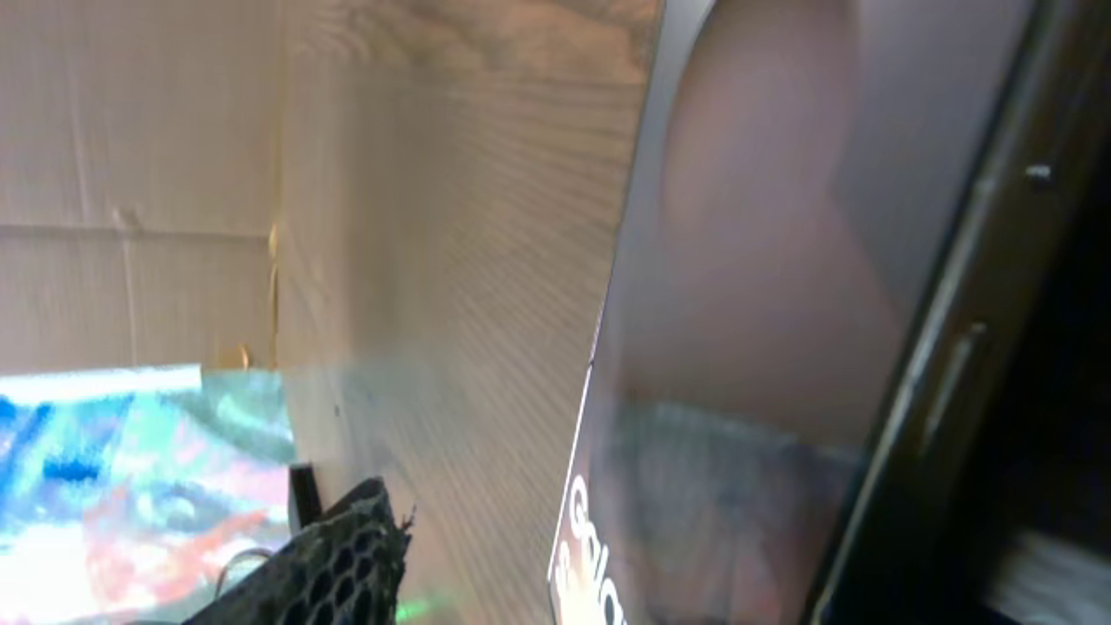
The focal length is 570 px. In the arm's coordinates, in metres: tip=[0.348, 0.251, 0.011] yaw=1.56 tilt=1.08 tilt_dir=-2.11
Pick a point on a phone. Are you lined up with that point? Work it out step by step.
Phone: pixel (782, 313)
Spot straight below the gripper: (665, 492)
Error right in the image ≈ 0.028 m
Error up in the image ≈ 0.034 m
Image right, in the arm's axes = (cos(yaw), sin(yaw)) = (cos(1.56), sin(1.56)) = (0.011, 1.000)
Image up, in the arm's axes = (-sin(yaw), cos(yaw)) = (-1.000, 0.011)
Move = error right · image right + error up · image up = 0.028 · (0.011, 1.000) + 0.034 · (-1.000, 0.011) = (-0.034, 0.028) m
New position = tip + move = (0.348, 0.251) + (-0.034, 0.028) = (0.314, 0.279) m
Length of the move = √((-0.034)² + 0.028²) = 0.044 m
Lined up (within 0.02 m)? 0.044 ≥ 0.02, so no
